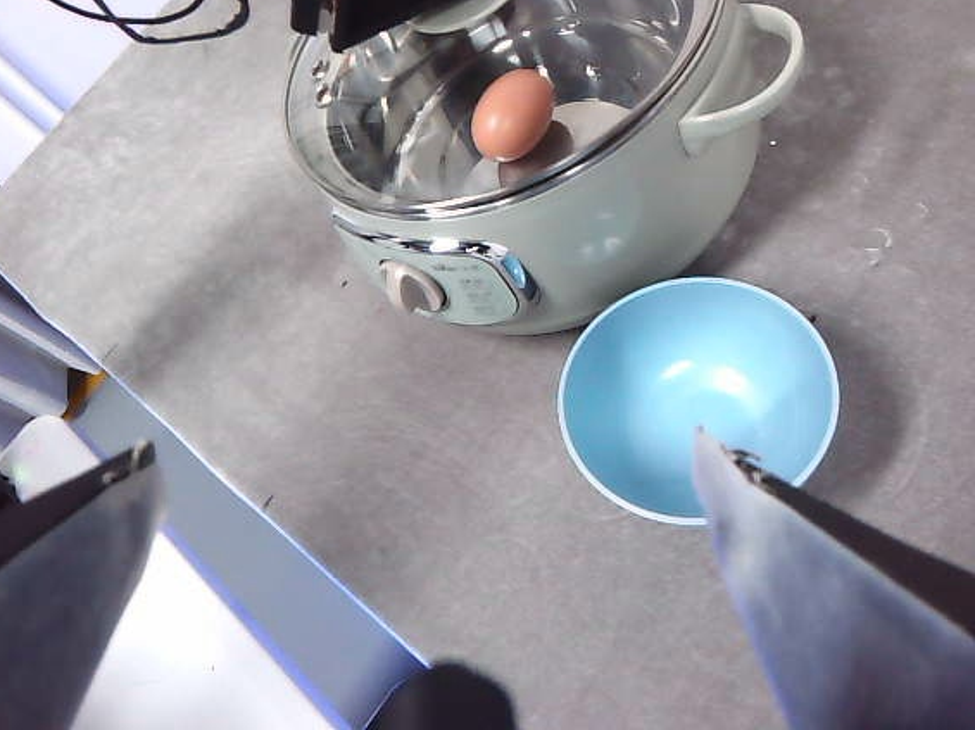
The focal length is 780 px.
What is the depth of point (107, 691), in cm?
47.4
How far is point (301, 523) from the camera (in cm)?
46.3
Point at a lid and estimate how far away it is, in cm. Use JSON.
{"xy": [613, 12], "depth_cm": 45.8}
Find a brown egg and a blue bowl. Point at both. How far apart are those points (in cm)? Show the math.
Brown egg: pixel (513, 113), depth ≈ 44.0 cm
Blue bowl: pixel (717, 354), depth ≈ 39.0 cm
Difference across the image ≈ 16.5 cm
Depth difference = 44.0 - 39.0 = 5.0 cm
Total distance = sqrt(difference across the image^2 + depth difference^2) = sqrt(16.5^2 + 5.0^2) = 17.2 cm
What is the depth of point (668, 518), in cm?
32.8
